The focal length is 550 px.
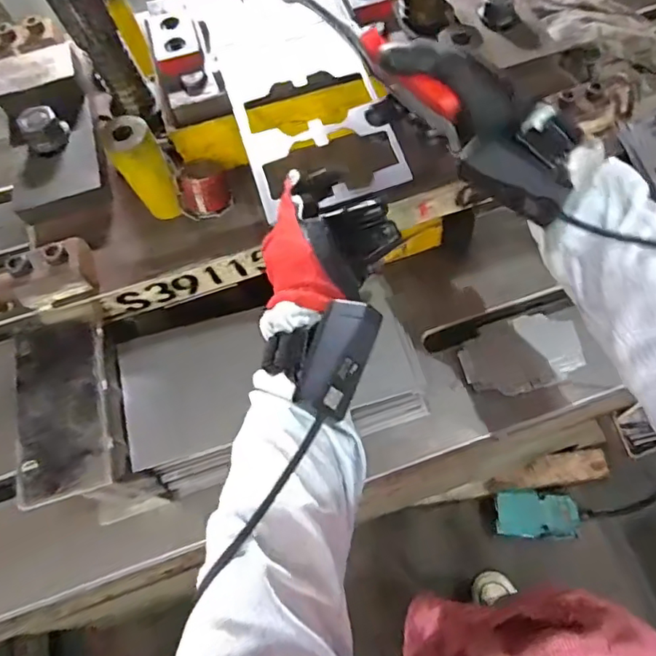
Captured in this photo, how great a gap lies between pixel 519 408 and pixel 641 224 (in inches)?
11.30

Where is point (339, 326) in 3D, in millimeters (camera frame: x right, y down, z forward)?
(9, -1, 330)

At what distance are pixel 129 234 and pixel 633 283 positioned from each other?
0.445m

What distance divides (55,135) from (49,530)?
427 millimetres

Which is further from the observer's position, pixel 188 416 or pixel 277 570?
pixel 188 416

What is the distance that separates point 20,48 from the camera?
0.634 m

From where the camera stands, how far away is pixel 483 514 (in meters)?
1.349

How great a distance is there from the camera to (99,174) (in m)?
0.552

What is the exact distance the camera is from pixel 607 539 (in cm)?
136.4

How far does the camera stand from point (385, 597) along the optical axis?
1305 millimetres

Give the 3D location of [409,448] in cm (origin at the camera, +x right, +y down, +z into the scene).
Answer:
(8.3, 11.8, 53.5)

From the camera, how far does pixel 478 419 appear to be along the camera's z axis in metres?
0.552

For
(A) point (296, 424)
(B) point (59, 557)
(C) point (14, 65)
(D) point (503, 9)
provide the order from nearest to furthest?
(A) point (296, 424), (D) point (503, 9), (C) point (14, 65), (B) point (59, 557)

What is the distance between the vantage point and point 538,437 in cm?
130.0

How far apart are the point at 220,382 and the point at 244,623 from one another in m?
0.262

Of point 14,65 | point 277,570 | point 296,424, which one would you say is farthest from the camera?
point 14,65

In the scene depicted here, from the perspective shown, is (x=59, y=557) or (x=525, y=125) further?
(x=59, y=557)

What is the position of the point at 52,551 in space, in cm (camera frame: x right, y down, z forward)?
(-29.6, 24.4, 66.1)

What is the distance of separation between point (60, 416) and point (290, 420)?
259 millimetres

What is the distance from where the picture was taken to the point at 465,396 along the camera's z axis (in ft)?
1.842

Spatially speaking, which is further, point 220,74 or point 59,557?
point 59,557

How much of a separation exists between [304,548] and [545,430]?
3.704 ft

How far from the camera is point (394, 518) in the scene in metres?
1.327
